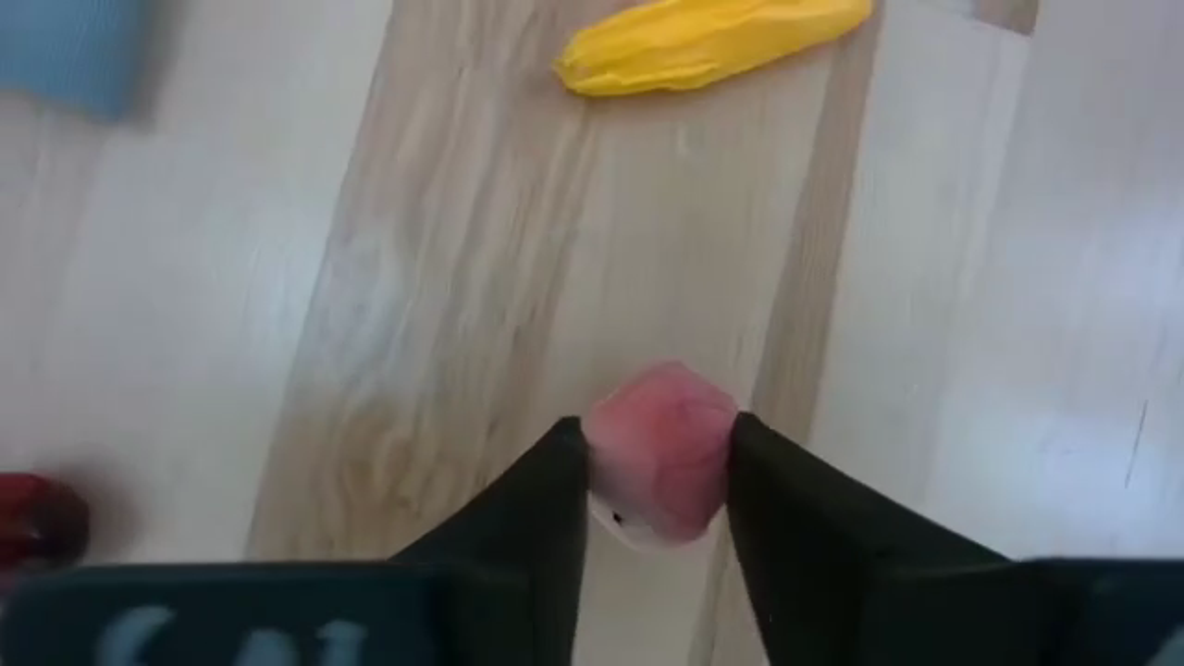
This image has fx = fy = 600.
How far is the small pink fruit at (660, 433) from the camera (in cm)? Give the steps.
Real size ~ 3.1 cm
Edge pixels: (652, 368), (676, 544)
Size in the image = sqrt((676 - 652)**2 + (544 - 368)**2) = 178 px
Depth = focal length * real size / size in the image = 600 * 3.1 / 178 = 10.4 cm
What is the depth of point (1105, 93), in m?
0.135
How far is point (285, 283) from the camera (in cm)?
11.5
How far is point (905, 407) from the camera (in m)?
0.129
